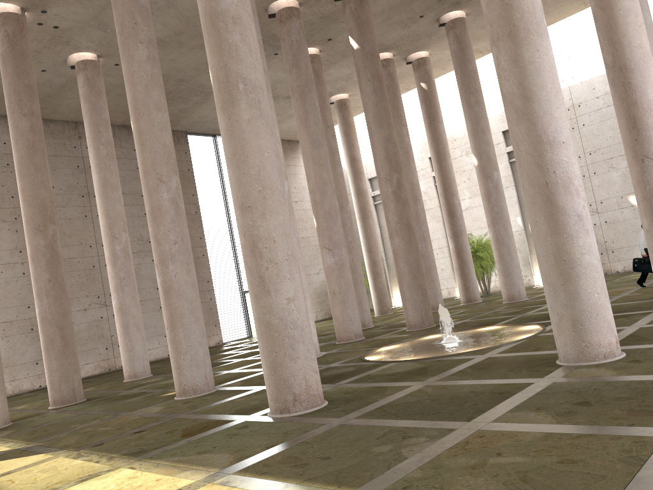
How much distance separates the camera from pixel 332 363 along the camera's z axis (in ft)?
40.6

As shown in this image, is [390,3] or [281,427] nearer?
[281,427]

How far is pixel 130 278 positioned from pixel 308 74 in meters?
8.39

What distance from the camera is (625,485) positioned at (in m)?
3.67

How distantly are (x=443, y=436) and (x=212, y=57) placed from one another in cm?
611

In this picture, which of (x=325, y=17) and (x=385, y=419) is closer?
(x=385, y=419)

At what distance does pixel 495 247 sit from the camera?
65.0 ft

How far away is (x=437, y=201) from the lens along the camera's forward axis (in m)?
29.2

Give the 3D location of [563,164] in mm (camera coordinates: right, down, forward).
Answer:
(3200, -1089, 7638)

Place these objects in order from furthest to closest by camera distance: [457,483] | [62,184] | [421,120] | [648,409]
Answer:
[421,120], [62,184], [648,409], [457,483]

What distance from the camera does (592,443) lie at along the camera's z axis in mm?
4534

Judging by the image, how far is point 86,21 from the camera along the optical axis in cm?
1634

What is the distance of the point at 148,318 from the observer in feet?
80.1

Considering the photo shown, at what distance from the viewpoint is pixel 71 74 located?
19.4 meters

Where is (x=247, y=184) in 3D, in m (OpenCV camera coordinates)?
(-1.12, -0.86, 8.06)

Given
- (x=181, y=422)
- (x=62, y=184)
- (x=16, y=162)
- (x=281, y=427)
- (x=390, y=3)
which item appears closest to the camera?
(x=281, y=427)

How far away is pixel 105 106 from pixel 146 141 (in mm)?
7740

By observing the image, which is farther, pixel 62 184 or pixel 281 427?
pixel 62 184

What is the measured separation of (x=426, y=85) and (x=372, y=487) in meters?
21.0

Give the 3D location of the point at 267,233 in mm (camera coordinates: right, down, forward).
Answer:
(-835, -167, 8002)

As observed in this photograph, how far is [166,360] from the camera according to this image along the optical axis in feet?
77.0

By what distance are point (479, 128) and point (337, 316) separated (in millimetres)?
8682

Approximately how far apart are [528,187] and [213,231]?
21.6m
